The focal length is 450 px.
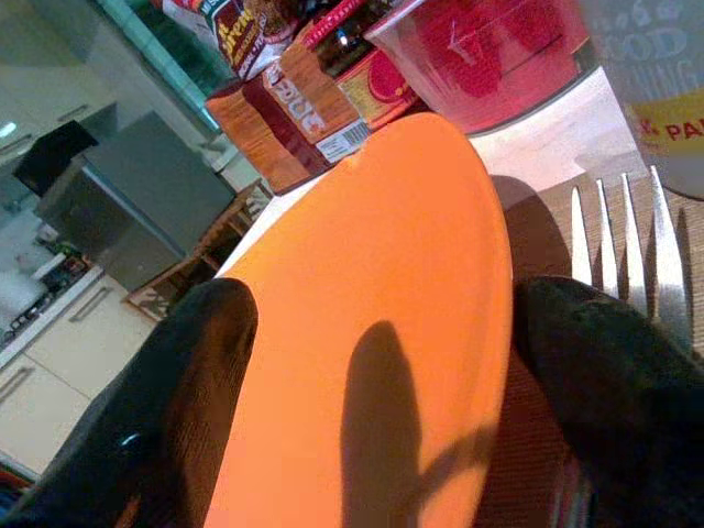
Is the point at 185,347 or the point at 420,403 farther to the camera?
the point at 420,403

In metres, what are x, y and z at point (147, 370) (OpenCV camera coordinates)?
(-0.030, 0.016, 0.065)

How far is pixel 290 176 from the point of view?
1.522 feet

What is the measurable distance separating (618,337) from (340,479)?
0.07 m

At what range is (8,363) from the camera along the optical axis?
4.743 feet

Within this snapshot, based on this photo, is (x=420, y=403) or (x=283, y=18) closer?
(x=420, y=403)

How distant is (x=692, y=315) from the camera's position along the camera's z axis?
3.85 inches

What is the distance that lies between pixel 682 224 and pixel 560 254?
0.03 m

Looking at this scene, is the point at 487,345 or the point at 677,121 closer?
the point at 487,345

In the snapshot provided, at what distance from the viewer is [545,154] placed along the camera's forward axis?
20.0cm

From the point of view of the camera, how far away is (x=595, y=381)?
2.70 inches

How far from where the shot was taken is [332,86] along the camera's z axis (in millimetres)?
376

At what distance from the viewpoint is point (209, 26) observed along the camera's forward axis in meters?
0.40

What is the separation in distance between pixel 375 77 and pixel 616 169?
199mm

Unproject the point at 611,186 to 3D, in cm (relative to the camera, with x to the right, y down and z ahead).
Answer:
(8.9, -2.5, 15.0)

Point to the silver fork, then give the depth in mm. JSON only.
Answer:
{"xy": [668, 275], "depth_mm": 108}

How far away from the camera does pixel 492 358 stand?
0.08 metres

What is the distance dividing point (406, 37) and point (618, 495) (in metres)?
0.23
